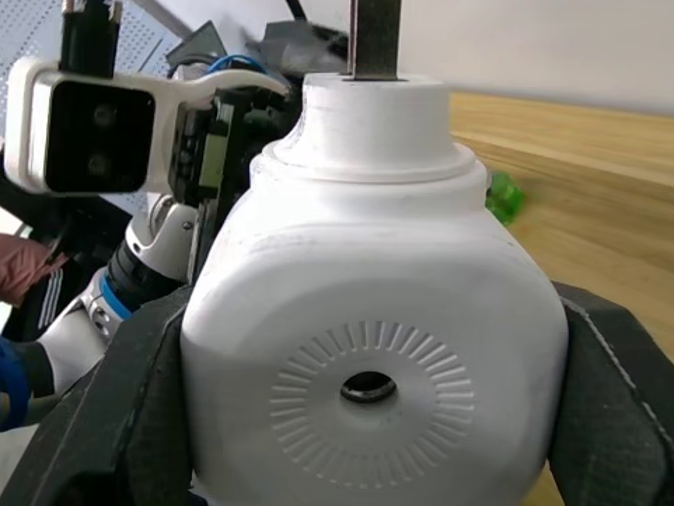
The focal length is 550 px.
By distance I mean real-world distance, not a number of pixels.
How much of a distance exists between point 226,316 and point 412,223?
2.8cm

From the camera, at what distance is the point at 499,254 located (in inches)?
2.95

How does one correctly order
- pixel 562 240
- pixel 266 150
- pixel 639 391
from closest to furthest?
pixel 639 391, pixel 266 150, pixel 562 240

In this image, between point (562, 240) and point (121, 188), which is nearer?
point (121, 188)

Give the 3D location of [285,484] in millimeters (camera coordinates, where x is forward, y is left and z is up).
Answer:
(85, 8, -36)

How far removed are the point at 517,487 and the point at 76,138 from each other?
0.173 m

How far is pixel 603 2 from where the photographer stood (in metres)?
0.372

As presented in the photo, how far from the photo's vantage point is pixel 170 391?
76 millimetres

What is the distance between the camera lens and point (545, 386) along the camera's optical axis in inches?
3.20

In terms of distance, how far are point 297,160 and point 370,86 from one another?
16 mm

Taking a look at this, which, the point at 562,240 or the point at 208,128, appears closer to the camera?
the point at 208,128

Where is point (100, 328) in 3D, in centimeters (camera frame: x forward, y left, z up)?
(34.0, 15.0, -4.8)

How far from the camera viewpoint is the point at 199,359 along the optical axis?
78 mm

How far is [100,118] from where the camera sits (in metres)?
0.187

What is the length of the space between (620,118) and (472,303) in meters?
0.457

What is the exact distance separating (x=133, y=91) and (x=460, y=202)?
0.153 m

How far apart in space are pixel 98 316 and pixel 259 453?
286 mm

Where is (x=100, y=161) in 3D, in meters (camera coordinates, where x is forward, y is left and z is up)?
(0.192, 0.085, 0.033)

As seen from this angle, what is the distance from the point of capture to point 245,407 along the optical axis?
8.0 centimetres

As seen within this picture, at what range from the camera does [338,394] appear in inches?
3.21

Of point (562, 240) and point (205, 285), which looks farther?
point (562, 240)

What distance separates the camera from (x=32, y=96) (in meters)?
0.181

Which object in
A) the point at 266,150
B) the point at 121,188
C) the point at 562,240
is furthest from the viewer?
the point at 562,240
